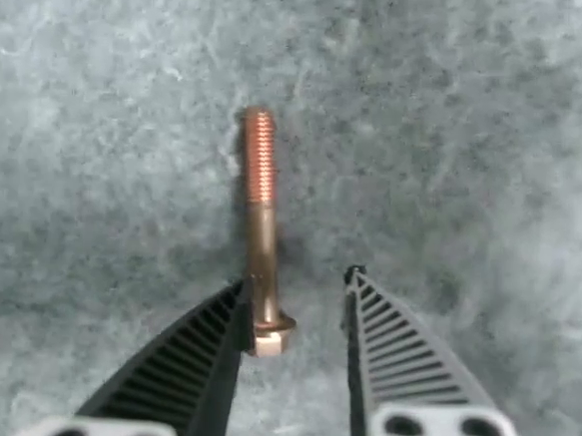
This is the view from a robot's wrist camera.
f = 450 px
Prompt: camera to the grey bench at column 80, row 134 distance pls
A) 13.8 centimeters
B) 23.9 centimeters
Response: A) 13.8 centimeters

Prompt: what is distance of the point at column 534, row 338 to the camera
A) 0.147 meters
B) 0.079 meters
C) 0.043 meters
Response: A) 0.147 meters

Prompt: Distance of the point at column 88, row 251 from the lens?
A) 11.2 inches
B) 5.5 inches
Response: B) 5.5 inches

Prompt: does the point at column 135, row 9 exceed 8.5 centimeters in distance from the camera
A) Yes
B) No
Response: A) Yes

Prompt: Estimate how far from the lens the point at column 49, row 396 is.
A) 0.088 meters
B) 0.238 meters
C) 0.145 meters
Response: C) 0.145 meters

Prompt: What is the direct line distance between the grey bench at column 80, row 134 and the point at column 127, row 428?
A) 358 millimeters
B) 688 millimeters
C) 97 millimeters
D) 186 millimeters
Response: C) 97 millimeters

